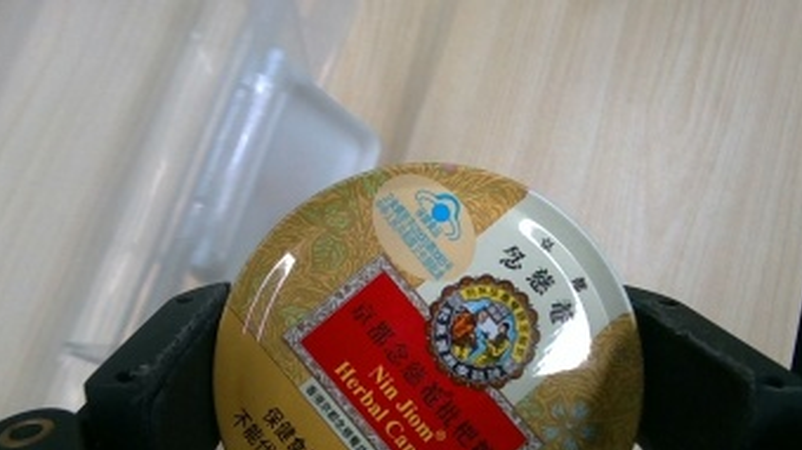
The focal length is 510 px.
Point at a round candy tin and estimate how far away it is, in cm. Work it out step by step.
Position in the image: (430, 378)
Endpoints: (218, 364), (640, 364)
Size in the image = 640 - 218 = 422 px
Actual size: about 6.4 cm
Depth = focal length * actual size / size in the image = 510 * 6.4 / 422 = 7.7 cm
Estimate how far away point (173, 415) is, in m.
0.070
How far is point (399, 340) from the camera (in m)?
0.075
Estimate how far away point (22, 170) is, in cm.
23.5
